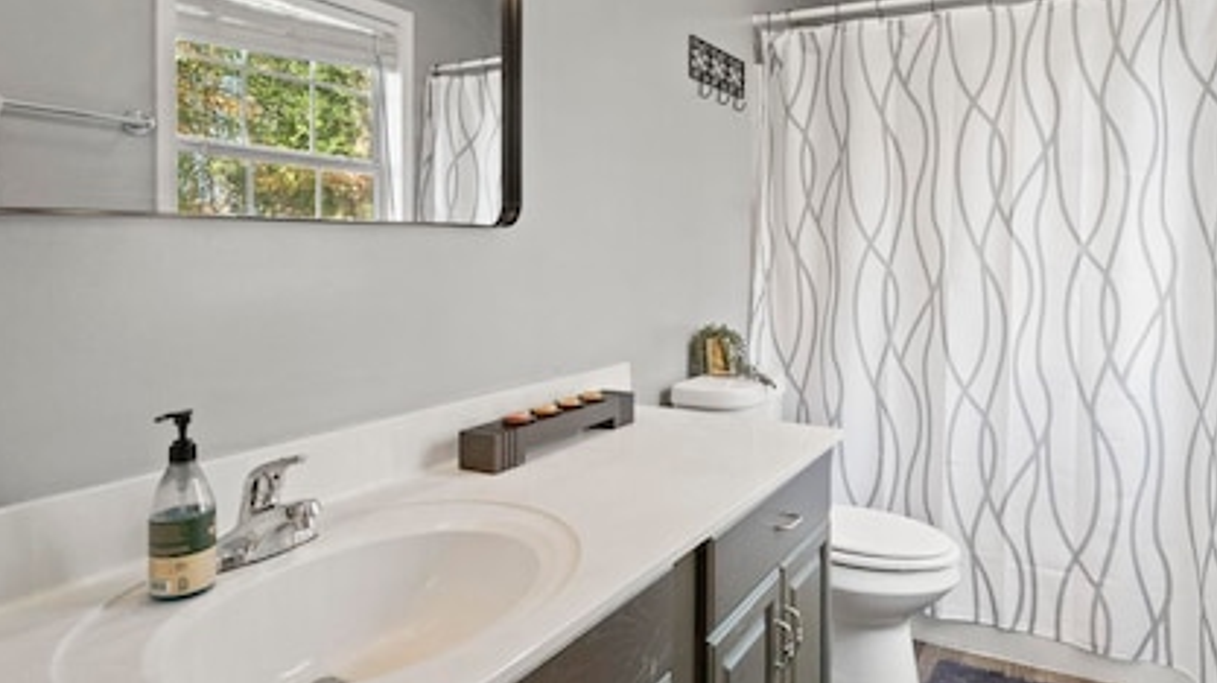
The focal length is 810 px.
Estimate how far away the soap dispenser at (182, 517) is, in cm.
89.8
